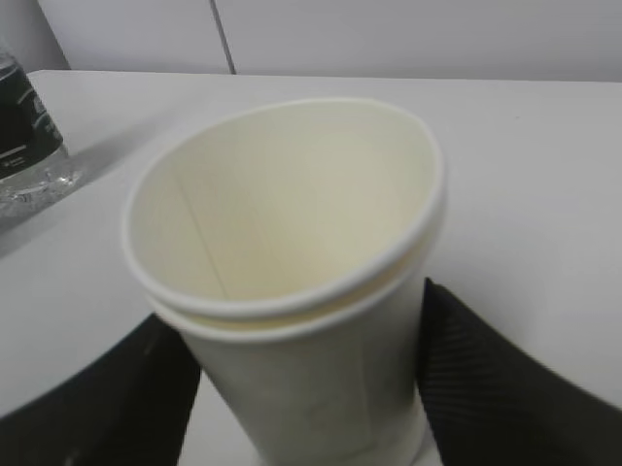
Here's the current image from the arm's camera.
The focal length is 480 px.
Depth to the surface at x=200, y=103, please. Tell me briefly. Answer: 432 millimeters, roughly.
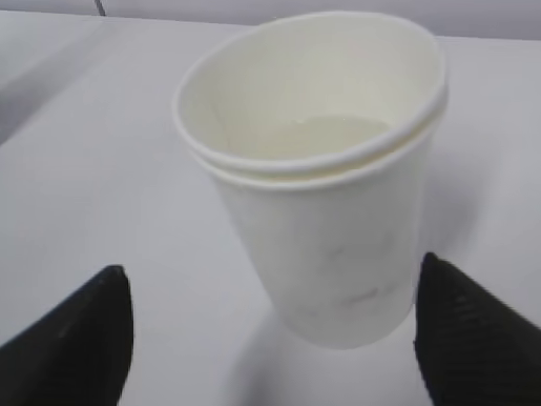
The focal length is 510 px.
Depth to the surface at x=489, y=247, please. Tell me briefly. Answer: 195 millimeters, roughly.
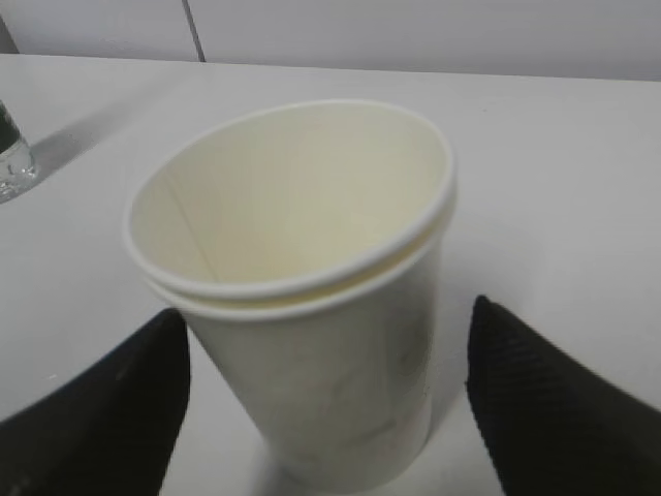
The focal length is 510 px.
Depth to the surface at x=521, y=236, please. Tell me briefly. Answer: 218 millimeters, roughly.
